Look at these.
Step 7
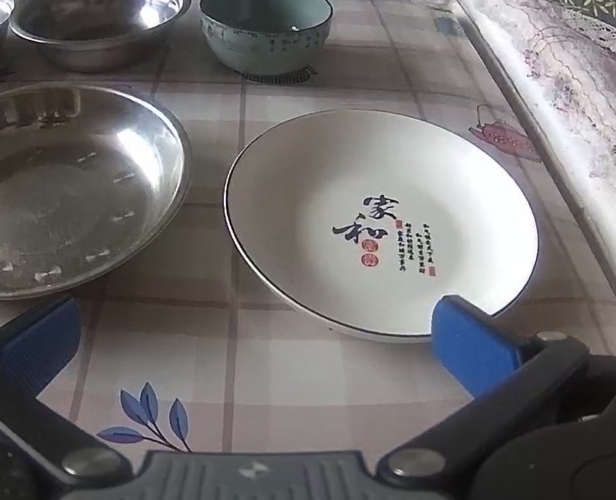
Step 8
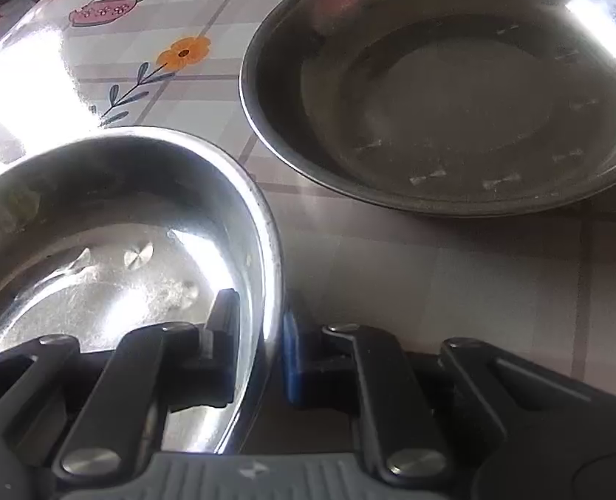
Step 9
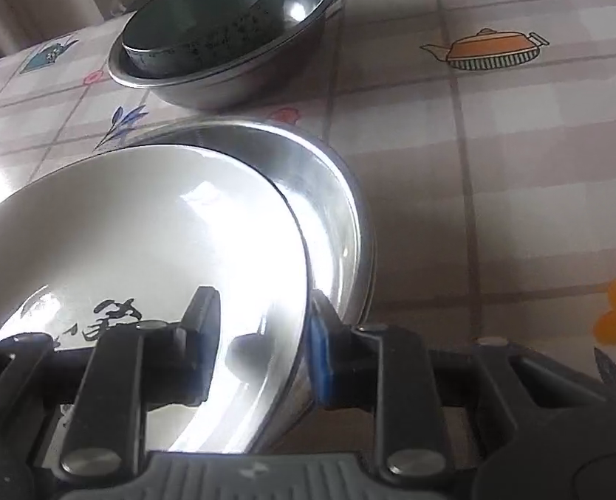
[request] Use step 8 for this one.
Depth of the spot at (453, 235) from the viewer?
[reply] Around 7.7 in
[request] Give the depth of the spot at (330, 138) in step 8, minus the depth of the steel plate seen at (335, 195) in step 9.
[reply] 1.4 in
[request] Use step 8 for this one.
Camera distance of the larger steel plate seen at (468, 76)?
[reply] Around 9.5 in
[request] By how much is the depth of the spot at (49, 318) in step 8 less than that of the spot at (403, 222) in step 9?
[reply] 2.4 in
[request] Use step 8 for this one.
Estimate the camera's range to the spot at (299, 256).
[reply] Around 8.1 in
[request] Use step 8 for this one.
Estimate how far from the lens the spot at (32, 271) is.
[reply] Around 7.7 in
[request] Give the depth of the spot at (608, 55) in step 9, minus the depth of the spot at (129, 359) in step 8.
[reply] 7.5 in
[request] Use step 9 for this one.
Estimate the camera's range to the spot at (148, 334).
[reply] Around 3.7 in
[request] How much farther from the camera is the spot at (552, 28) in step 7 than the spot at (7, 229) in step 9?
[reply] 10.6 in
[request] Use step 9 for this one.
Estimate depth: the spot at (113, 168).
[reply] Around 7.6 in
